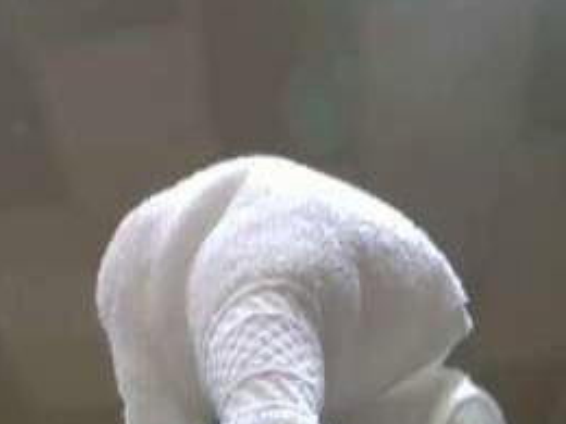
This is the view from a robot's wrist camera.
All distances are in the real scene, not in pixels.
distance from the spot at [77, 238] to the spot at [275, 48]	0.52 m
the spot at [64, 194] distance from viewpoint	1.37 m
the spot at [449, 209] camera range	1.50 m
larger camera distance the spot at [477, 159] or the spot at [275, 48]	the spot at [477, 159]
depth at the spot at [403, 53]	1.27 m
3D distance between the spot at [35, 179] and the spot at [477, 159]	0.87 m
